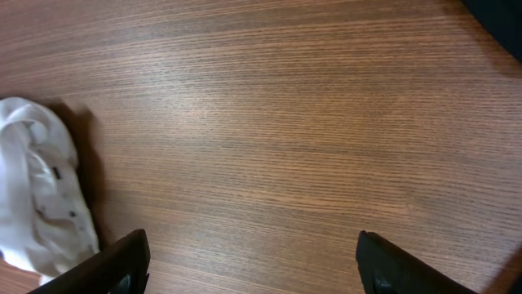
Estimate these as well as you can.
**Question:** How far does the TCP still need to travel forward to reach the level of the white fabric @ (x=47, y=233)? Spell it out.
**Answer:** five inches

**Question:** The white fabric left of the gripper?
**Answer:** yes

